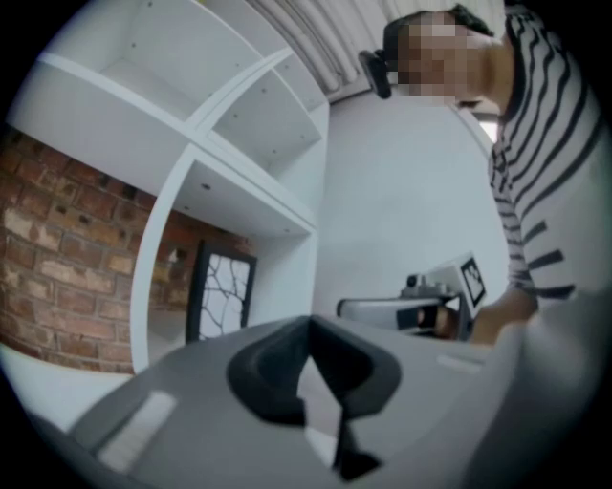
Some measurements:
The surface at (431, 233) sits 44.6 centimetres from the camera.
The estimated depth of the surface at (232, 240) from the camera is 46.9 centimetres.
The estimated depth of the surface at (421, 308) from the camera is 11.1 centimetres.
Seen from the camera, the surface at (269, 189) lies at a depth of 21.5 centimetres.
Comparing how far the surface at (362, 201) and the surface at (211, 264) are from the camera, the farther is the surface at (362, 201).
Taking depth into account, the surface at (211, 264) and the surface at (362, 201) are 63.8 centimetres apart.
The surface at (184, 275) sits 33.1 centimetres from the camera.
The Euclidean distance from the surface at (232, 240) to the surface at (421, 308) measures 52.1 centimetres.
